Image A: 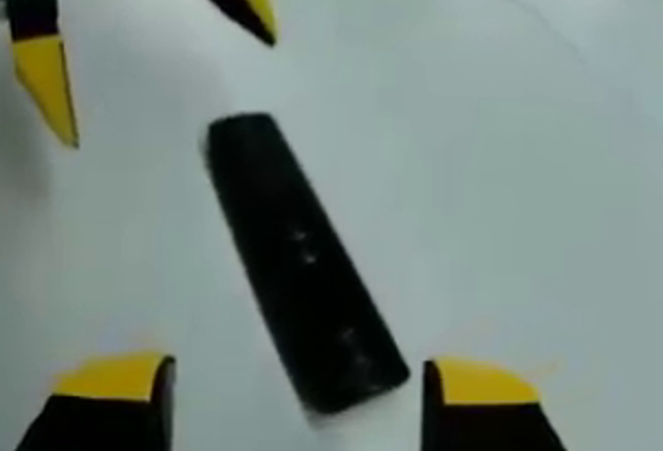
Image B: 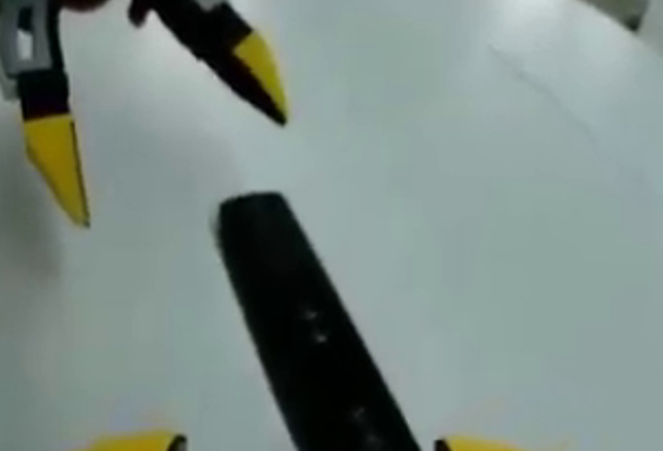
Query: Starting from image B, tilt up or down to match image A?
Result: down
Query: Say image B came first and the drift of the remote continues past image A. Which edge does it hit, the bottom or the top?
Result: the top
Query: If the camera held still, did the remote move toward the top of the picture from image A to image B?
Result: no
